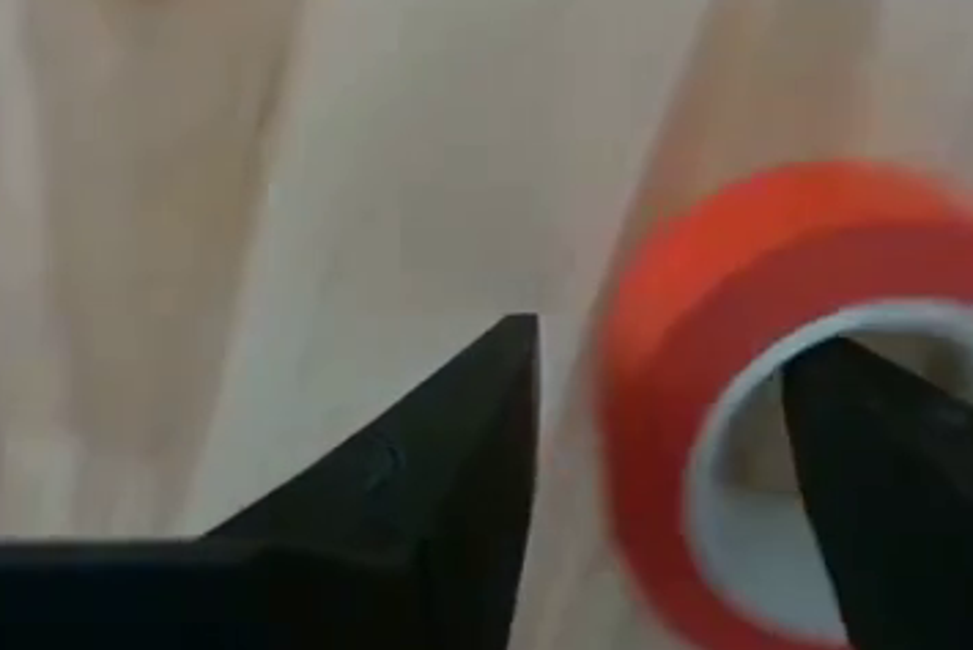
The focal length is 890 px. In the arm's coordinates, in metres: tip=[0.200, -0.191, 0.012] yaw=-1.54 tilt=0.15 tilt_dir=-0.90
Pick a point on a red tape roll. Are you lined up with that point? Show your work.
Red tape roll: at (883, 239)
Where the gripper would land: (665, 358)
Gap right in the picture ≈ 0.024 m
Gap up in the picture ≈ 0.016 m
Picture right, in the arm's axes = (cos(yaw), sin(yaw)) = (cos(-1.54), sin(-1.54)) = (0.031, -1.000)
Picture up, in the arm's axes = (-sin(yaw), cos(yaw)) = (1.000, 0.031)
Move = gap right · picture right + gap up · picture up = 0.024 · (0.031, -1.000) + 0.016 · (1.000, 0.031) = (0.017, -0.024) m
Target = tip + move = (0.200, -0.191) + (0.017, -0.024) = (0.217, -0.215) m
Length of the move = √(0.017² + (-0.024)²) = 0.029 m
Lined up (within 0.02 m)? 0.029 ≥ 0.02, so no
